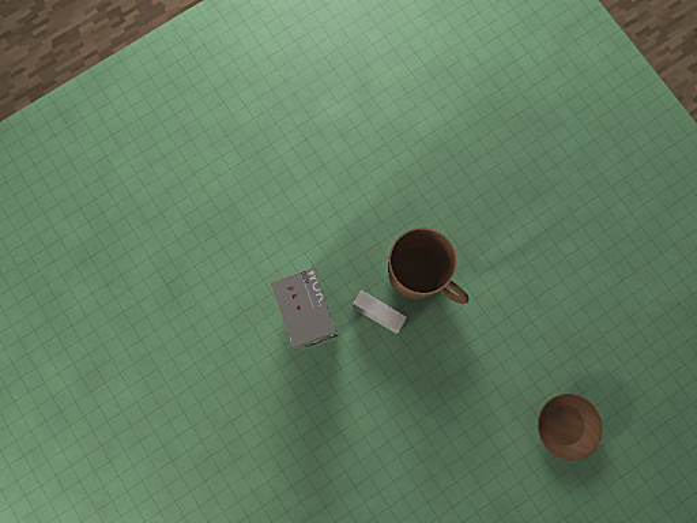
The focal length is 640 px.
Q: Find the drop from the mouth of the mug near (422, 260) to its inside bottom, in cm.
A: 11
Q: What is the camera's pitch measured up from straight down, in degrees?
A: 10
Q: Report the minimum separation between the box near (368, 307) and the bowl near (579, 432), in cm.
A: 22
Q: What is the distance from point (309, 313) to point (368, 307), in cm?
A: 13
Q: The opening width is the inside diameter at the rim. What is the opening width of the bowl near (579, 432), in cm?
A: 9
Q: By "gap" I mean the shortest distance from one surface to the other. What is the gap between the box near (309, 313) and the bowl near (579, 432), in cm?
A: 29
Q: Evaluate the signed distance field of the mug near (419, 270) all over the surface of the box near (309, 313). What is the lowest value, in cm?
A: 9
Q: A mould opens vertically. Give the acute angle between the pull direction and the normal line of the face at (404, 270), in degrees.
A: 0
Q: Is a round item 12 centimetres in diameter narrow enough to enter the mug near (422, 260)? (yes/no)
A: no
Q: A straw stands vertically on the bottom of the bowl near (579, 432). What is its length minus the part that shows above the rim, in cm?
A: 2
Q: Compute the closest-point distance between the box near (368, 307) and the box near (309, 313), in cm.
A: 3
